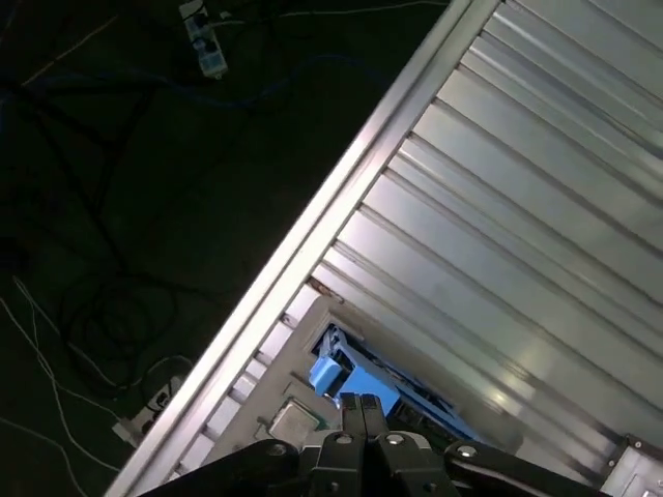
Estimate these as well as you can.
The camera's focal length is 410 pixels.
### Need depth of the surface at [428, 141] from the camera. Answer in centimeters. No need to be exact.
Estimated at 37 centimeters.

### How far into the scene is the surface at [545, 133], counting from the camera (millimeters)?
372 millimeters from the camera.

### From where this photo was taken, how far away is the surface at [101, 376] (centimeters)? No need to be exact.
I'd estimate 118 centimeters.

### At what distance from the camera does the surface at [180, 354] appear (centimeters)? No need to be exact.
I'd estimate 118 centimeters.

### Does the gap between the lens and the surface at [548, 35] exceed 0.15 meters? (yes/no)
yes

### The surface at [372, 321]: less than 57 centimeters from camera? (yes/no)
yes

